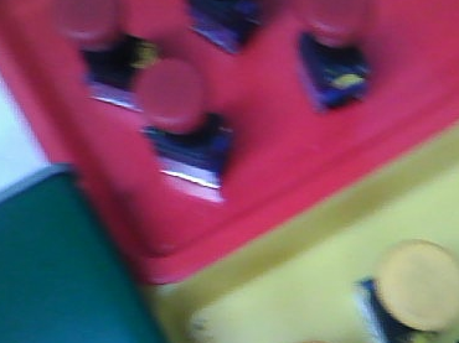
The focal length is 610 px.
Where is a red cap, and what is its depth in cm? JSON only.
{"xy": [170, 89], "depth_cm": 28.6}
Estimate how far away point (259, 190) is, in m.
0.351
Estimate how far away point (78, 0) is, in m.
0.303
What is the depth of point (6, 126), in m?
0.373
